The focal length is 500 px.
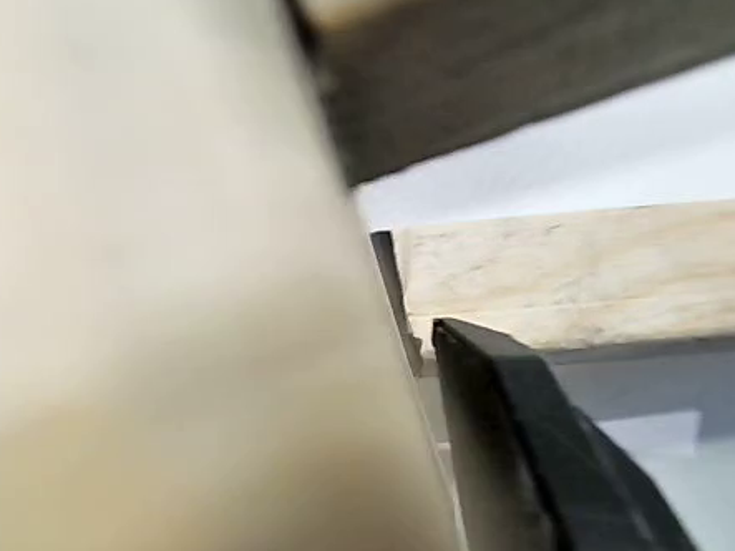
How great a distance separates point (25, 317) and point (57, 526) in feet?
0.073

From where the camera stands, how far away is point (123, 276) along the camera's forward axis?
59 mm

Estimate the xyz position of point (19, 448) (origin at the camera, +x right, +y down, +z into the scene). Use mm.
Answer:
(-37, 18, 51)

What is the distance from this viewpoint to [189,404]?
0.058 metres

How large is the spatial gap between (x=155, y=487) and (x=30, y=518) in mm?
12

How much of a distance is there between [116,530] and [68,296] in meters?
0.026

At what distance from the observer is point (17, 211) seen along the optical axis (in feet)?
0.181

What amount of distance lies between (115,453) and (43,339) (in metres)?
0.015

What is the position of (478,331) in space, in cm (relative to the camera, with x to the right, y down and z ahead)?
(1.9, 0.9, 8.6)

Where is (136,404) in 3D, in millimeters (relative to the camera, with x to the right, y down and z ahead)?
(-26, 15, 55)

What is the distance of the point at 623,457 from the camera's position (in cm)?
6.4

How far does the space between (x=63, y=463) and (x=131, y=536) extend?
0.011 meters

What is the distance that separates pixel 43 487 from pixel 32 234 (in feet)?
0.090

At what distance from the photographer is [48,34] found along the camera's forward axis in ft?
0.200

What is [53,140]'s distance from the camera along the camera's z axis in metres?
0.060

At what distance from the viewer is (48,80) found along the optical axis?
2.41 inches

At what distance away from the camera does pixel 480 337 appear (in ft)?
0.273

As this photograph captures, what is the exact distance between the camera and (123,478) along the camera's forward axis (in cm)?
5.3
